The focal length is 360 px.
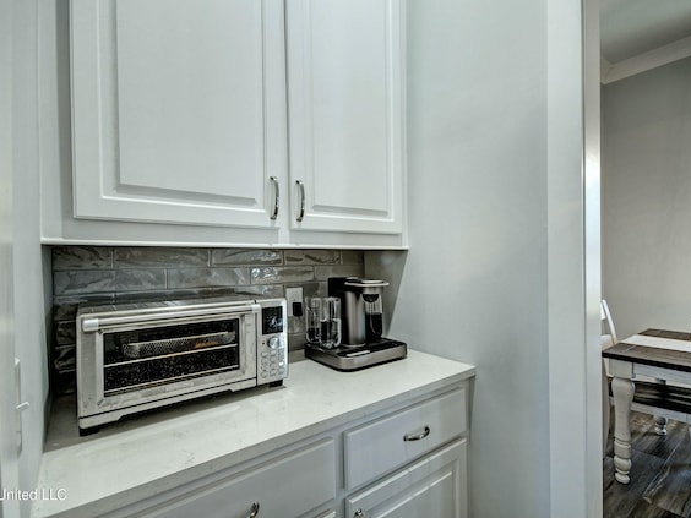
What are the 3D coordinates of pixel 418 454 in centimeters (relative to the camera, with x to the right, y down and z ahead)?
(22, 58, 106)

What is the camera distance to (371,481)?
3.14 ft

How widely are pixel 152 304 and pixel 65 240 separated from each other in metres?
0.26

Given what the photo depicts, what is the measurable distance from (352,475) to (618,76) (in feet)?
13.5

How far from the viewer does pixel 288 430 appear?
31.5 inches

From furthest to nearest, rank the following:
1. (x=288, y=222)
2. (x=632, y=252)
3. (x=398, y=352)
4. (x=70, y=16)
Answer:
(x=632, y=252)
(x=398, y=352)
(x=288, y=222)
(x=70, y=16)

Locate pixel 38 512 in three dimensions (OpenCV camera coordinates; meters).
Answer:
(-0.47, 0.39, 0.56)

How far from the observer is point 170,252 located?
1197 mm

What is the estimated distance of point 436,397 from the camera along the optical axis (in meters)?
1.12

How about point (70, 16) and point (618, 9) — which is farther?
point (618, 9)

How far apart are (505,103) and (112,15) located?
1.08 metres

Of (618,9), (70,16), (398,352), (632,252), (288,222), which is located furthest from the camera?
(632,252)

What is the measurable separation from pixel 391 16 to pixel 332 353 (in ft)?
4.20

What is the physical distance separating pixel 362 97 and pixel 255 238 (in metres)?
0.65

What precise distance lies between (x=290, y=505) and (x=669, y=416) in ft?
6.95

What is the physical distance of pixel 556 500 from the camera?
100 centimetres

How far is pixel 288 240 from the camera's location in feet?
3.65

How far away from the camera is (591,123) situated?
0.97 metres

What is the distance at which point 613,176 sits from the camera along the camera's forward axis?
332cm

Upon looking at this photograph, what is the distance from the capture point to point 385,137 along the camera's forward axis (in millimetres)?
1364

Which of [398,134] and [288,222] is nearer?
[288,222]

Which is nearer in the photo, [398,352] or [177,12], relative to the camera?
[177,12]

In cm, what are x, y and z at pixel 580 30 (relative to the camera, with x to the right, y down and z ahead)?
(63, -61, 94)
